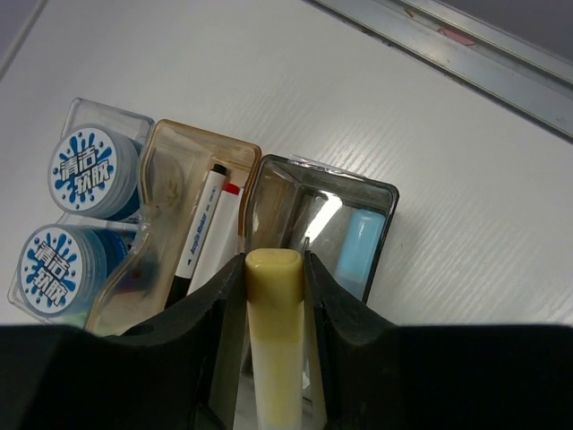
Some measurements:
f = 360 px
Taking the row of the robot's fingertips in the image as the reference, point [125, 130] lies above it.
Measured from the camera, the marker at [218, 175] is 10.7 in away.
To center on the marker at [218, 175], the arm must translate left.
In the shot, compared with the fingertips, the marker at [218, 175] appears higher.
